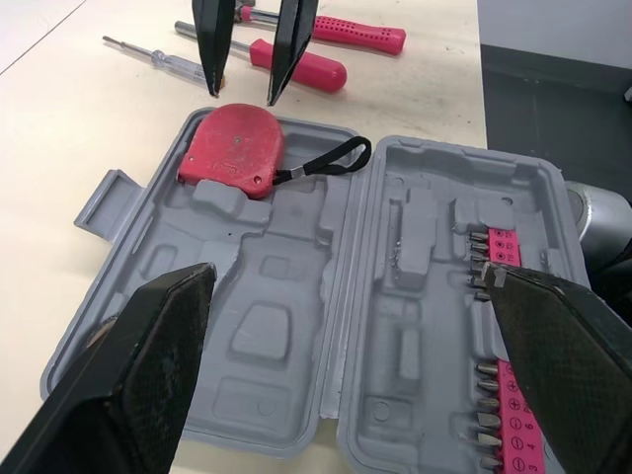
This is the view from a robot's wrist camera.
nearer the camera? point <475, 339> or point <382, 224> -> point <475, 339>
i need the depth for the tool case at <297, 297>
Answer in cm. No need to be exact. -> 20
Which of these two is further from the camera: point <178, 98>, point <570, 278>? -> point <178, 98>
Estimate the camera's range to point <276, 358>. Answer in cm. No need to be exact. -> 18
